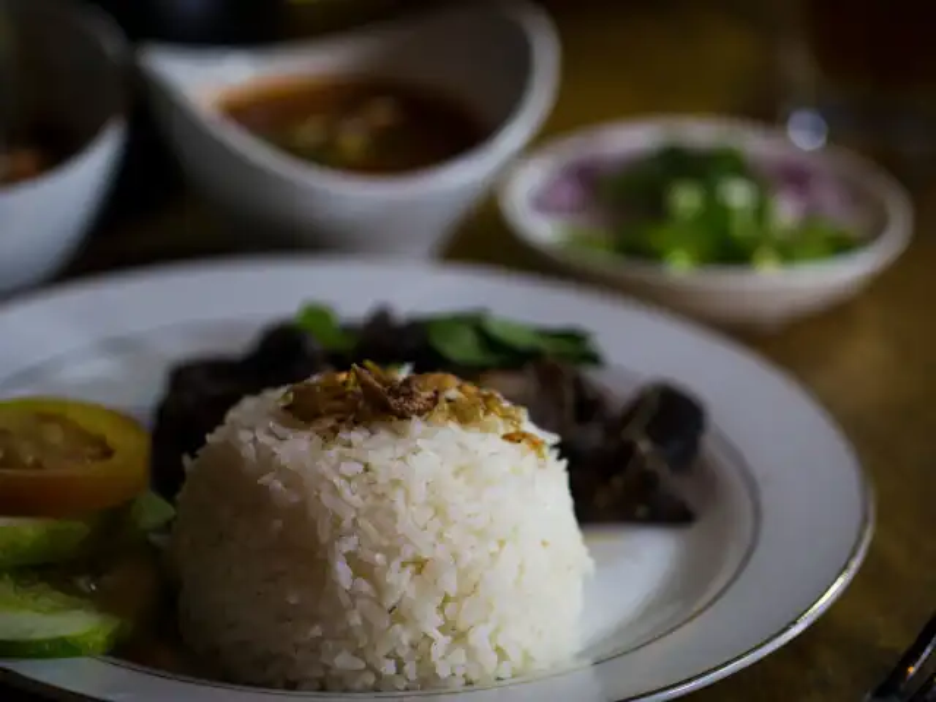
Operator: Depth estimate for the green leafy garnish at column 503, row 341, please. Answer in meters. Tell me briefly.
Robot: I'd say 0.498 m.
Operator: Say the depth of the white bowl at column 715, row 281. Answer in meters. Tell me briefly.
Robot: Its depth is about 0.563 m.
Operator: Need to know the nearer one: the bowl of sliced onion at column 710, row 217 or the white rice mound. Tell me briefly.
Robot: The white rice mound is closer to the camera.
